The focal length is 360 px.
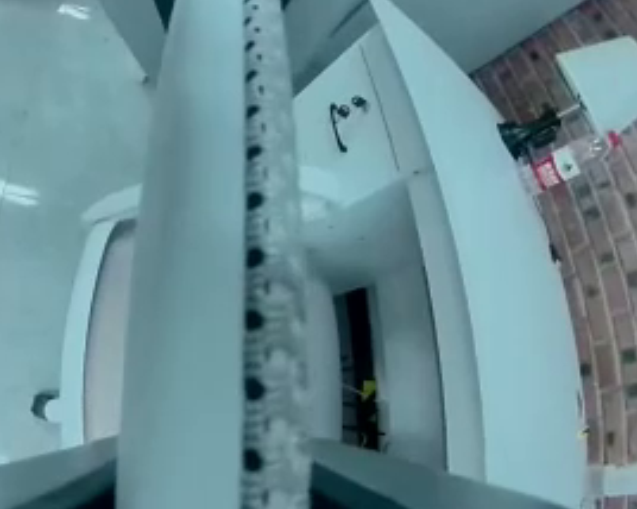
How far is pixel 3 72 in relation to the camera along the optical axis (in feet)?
2.206

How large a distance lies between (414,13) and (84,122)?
0.980m

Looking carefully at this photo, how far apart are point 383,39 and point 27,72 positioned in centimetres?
95.4

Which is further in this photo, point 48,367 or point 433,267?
point 48,367

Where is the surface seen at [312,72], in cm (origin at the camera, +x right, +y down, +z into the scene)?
(0.3, -56.0, 105.6)

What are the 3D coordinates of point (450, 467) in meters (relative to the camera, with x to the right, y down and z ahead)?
(0.179, 0.264, 0.429)

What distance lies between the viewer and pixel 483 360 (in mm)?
386

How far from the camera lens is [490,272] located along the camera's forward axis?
1.555 feet

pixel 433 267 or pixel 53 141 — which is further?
pixel 53 141

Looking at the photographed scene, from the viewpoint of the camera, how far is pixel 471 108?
72.9 centimetres

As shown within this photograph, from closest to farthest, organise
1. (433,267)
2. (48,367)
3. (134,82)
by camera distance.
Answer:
(433,267) < (48,367) < (134,82)

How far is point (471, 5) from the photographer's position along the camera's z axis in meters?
0.899

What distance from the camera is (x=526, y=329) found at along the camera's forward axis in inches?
20.79

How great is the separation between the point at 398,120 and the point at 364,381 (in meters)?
0.963

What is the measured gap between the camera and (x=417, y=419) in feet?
2.916

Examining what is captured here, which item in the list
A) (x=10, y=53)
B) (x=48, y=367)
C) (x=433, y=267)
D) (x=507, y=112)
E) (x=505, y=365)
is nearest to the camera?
(x=505, y=365)

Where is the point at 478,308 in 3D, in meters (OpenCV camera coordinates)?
(0.183, 0.059, 0.412)

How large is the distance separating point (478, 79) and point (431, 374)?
972 millimetres

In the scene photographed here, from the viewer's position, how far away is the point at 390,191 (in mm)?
587

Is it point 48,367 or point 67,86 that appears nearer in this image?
point 48,367

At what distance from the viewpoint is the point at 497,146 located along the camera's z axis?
778 millimetres

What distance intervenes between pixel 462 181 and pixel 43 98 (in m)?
1.035

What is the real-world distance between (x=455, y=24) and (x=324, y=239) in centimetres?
77.0
